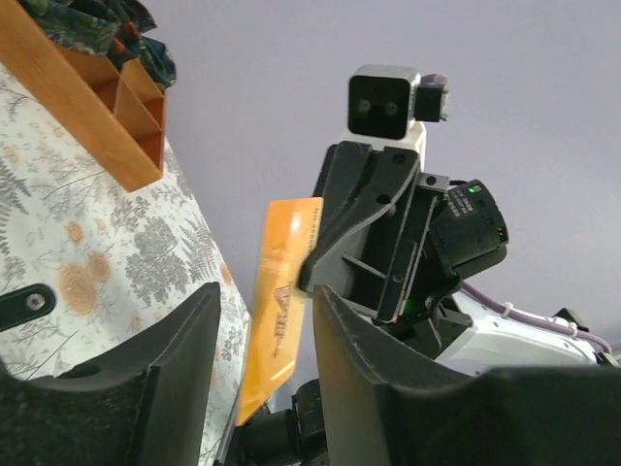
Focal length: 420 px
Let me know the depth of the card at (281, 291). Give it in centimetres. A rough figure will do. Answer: In this image, the depth of the card at (281, 291) is roughly 17 centimeters.
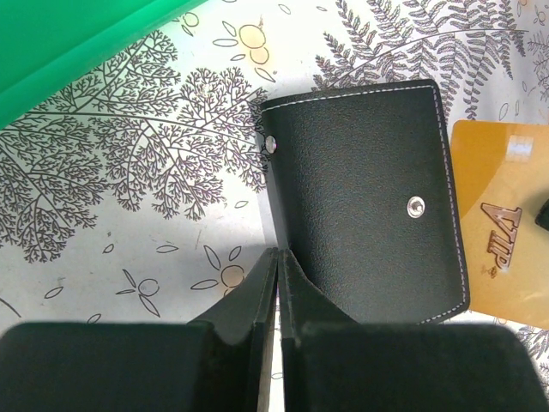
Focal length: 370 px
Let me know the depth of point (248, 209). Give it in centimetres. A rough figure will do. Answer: In this image, the depth of point (248, 209) is roughly 15 centimeters.
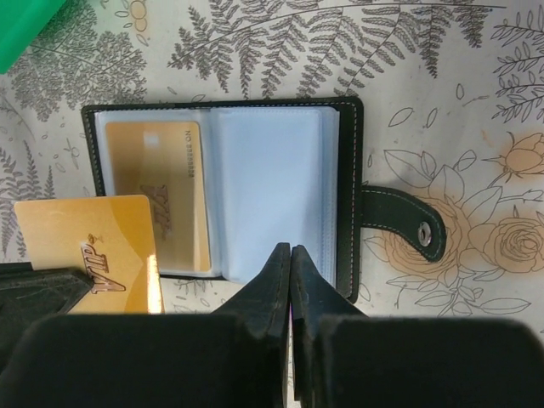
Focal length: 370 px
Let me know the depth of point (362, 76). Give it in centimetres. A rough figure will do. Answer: In this image, the depth of point (362, 76) is roughly 17 centimeters.
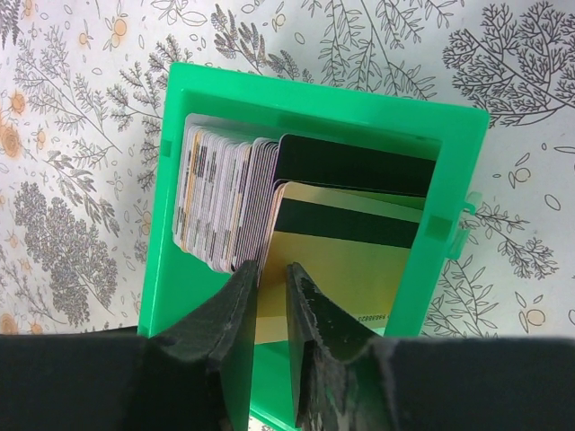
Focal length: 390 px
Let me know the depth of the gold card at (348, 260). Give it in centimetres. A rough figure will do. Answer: In this image, the depth of the gold card at (348, 260) is roughly 15 centimeters.
